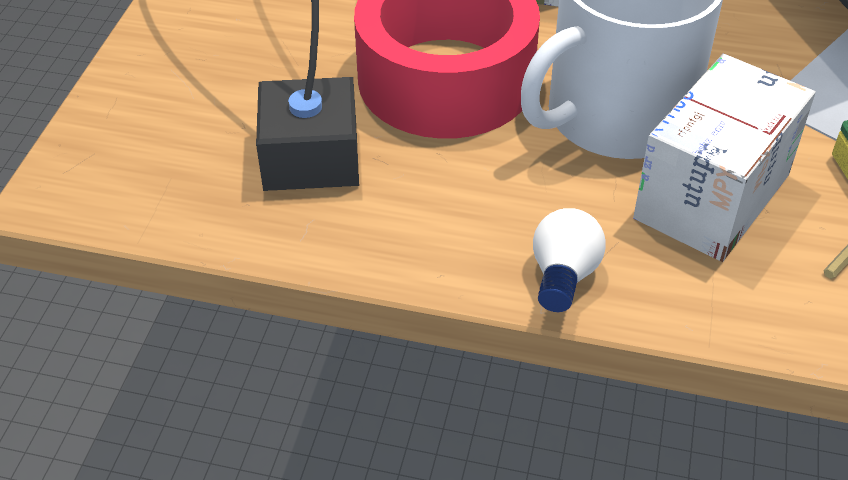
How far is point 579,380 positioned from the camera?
1547 millimetres

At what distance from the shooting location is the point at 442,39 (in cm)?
71.2

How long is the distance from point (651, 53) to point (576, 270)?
0.122 m

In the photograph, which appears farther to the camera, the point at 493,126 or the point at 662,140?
the point at 493,126

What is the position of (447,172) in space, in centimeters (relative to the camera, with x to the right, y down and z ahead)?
(1.3, -3.7, 63.2)

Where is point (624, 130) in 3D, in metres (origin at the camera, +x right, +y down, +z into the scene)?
(0.109, -0.060, 0.624)

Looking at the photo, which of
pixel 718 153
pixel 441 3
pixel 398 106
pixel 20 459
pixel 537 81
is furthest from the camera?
pixel 20 459

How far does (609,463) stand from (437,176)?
918mm

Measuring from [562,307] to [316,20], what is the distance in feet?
0.635

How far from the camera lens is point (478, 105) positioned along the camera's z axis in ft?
2.089

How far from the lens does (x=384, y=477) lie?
1.447 meters

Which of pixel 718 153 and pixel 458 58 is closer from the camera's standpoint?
pixel 718 153

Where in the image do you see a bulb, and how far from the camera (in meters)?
[566, 254], 0.552 meters

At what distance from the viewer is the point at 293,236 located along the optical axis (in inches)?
23.65

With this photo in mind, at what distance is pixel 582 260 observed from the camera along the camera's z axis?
55.4 cm

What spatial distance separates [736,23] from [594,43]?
17.3cm

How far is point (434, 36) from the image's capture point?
71.0 cm

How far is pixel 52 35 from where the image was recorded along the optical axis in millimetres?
2062
